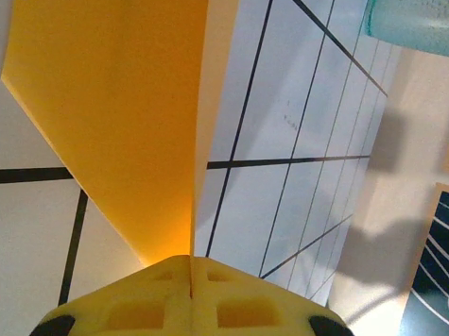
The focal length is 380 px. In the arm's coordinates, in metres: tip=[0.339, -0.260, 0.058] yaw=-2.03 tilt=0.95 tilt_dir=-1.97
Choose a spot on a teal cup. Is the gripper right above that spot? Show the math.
Teal cup: at (428, 9)
Going straight down, the gripper lands at: (65, 211)
Gap right in the image ≈ 0.336 m
Gap up in the image ≈ 0.043 m
Image right, in the arm's axes = (cos(yaw), sin(yaw)) = (cos(-2.03), sin(-2.03)) = (-0.443, -0.896)
Image up, in the arm's axes = (-sin(yaw), cos(yaw)) = (0.896, -0.443)
Move = gap right × image right + gap up × image up = 0.336 × (-0.443, -0.896) + 0.043 × (0.896, -0.443) = (-0.110, -0.320) m
Goal = tip + move = (0.339, -0.260) + (-0.110, -0.320) = (0.229, -0.580) m
Length of the move = √((-0.110)² + (-0.320)²) = 0.338 m
Lined up (within 0.02 m)? 0.338 ≥ 0.02, so no
